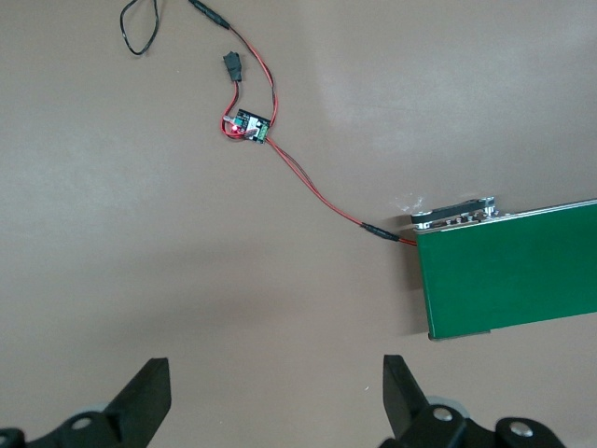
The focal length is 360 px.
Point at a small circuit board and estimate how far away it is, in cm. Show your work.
Pixel: (252, 125)
Opposite edges: (233, 120), (267, 133)
Size in pixels = sqrt((267 - 233)^2 + (133 - 120)^2) = 36 px
Physical size ≈ 5.2 cm
Depth = focal length * physical size / size in pixels = 360 * 5.2 / 36 = 52.0 cm
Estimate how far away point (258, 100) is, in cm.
52.0
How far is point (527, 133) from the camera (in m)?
0.52
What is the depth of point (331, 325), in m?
0.57
